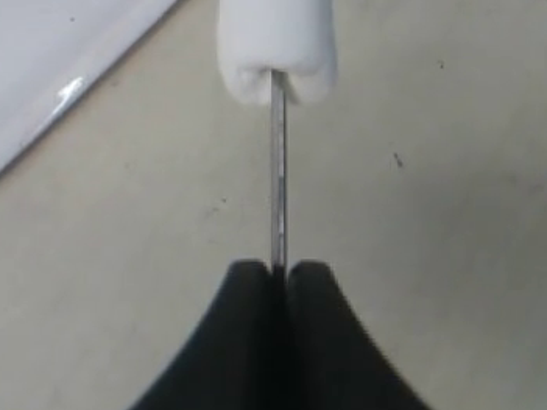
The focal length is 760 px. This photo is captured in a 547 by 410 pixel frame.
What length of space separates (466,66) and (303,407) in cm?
19.0

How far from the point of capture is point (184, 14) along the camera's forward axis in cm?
23.0

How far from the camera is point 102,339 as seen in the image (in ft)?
0.65

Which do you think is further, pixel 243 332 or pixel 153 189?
pixel 153 189

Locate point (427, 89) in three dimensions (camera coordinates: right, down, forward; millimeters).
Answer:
(50, -37, 244)

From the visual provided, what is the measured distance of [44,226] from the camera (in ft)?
0.66

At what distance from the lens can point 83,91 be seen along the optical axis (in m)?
0.21

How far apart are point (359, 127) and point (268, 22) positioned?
133 millimetres

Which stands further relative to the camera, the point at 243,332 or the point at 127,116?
the point at 127,116

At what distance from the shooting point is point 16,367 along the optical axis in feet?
0.63

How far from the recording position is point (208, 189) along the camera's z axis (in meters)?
0.22

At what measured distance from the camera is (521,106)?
0.824 ft

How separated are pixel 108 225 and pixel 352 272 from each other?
6.9cm

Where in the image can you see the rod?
(276, 184)

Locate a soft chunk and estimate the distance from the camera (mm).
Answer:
(276, 45), 104 mm

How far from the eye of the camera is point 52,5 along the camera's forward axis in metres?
0.22

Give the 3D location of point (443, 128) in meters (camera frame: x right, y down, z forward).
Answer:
(0.054, -0.024, 0.241)

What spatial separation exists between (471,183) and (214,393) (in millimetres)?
172

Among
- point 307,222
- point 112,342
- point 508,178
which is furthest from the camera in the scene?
point 508,178
